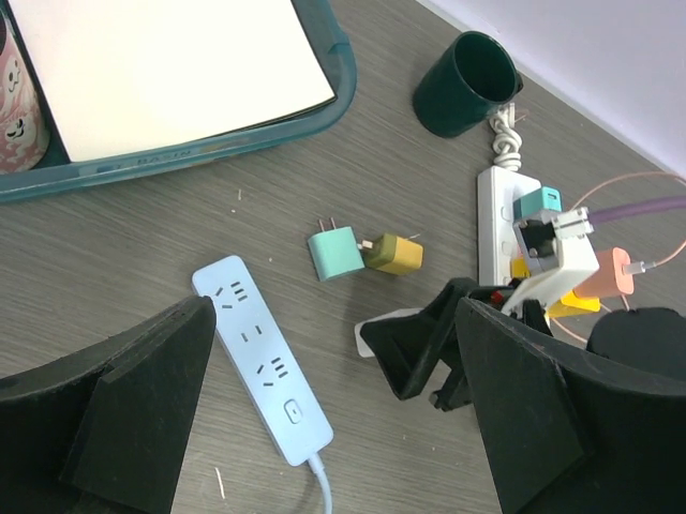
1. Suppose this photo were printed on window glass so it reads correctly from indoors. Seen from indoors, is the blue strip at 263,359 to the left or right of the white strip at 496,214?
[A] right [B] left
[B] left
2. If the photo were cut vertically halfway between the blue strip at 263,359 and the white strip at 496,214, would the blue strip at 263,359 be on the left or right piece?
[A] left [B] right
[A] left
